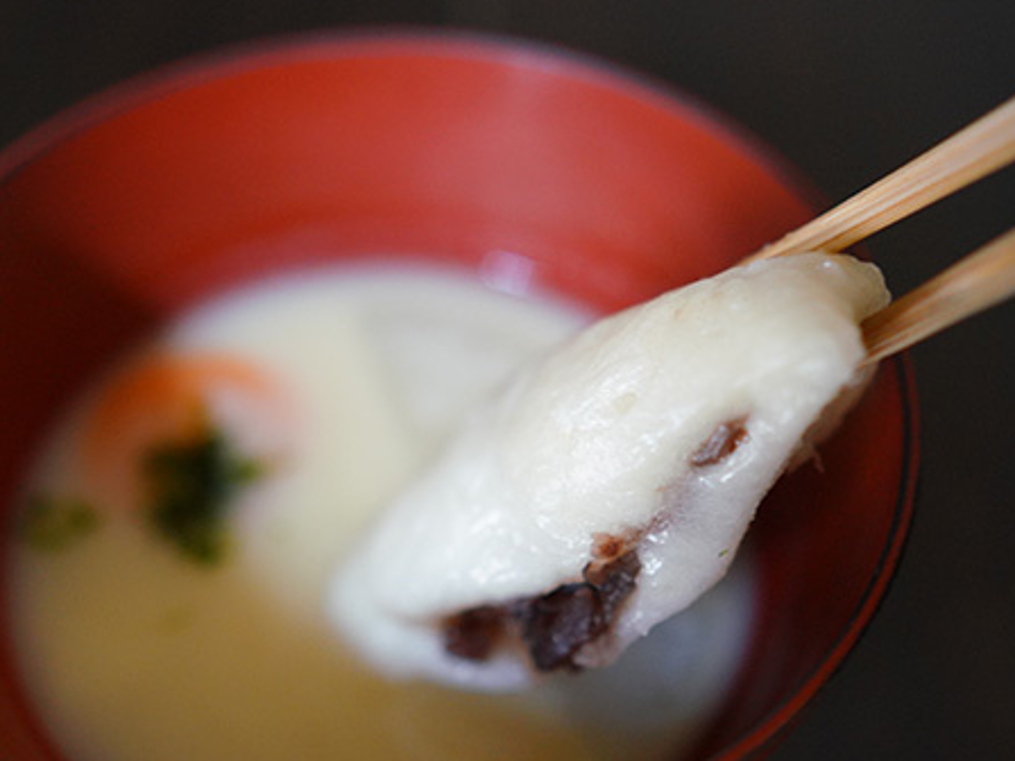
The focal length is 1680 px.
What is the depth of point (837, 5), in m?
0.253
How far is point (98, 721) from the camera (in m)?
0.182
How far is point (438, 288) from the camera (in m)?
0.218
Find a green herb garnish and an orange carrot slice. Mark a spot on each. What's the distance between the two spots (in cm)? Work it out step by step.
Green herb garnish: pixel (198, 492), depth ≈ 20.2 cm
Orange carrot slice: pixel (175, 413), depth ≈ 20.9 cm
Offset across the image ≈ 1.1 cm
Depth offset = 20.9 - 20.2 = 0.7 cm
Straight-line distance = sqrt(offset across the image^2 + depth offset^2) = sqrt(1.1^2 + 0.7^2) = 1.3 cm
